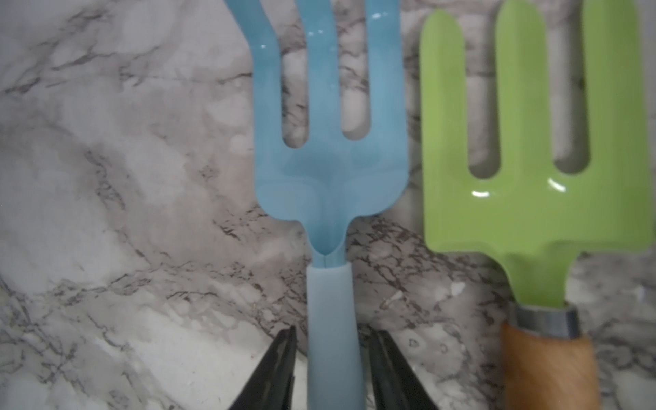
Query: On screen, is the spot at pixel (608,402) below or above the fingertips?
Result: below
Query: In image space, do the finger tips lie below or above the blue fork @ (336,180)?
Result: below
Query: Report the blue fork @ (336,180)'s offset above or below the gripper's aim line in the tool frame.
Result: 5.6 cm up
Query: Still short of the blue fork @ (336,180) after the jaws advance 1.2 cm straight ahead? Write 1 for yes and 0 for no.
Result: 1
